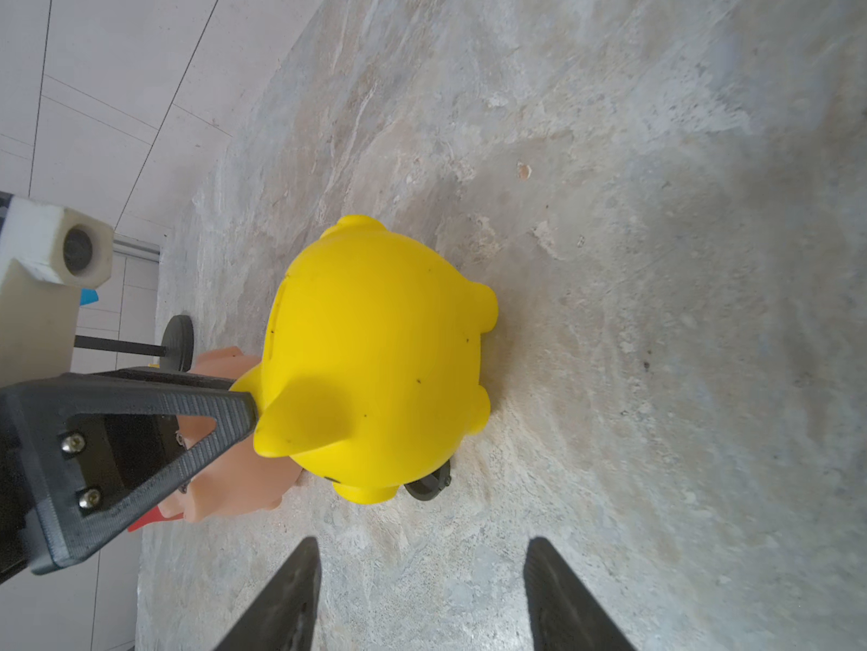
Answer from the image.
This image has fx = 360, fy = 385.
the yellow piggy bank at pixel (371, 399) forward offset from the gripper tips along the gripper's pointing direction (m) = 0.06
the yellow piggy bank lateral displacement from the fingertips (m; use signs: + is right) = -0.02
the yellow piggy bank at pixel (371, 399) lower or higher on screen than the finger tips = higher
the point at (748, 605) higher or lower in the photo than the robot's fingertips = lower
